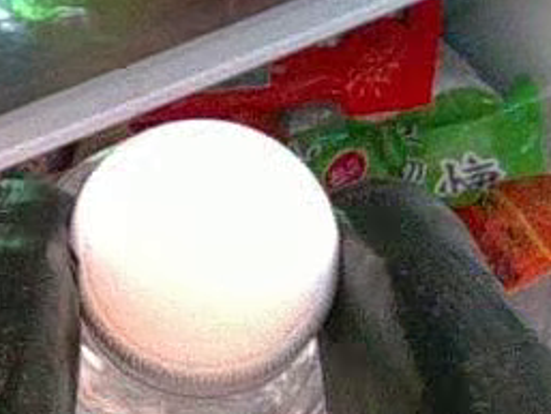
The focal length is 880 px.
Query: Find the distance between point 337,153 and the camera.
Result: The camera is 528 millimeters from point 337,153.
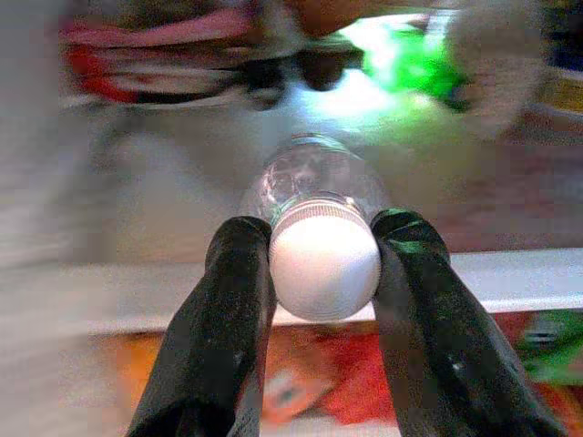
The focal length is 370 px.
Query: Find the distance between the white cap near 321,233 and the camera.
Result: The camera is 85 millimeters from the white cap near 321,233.
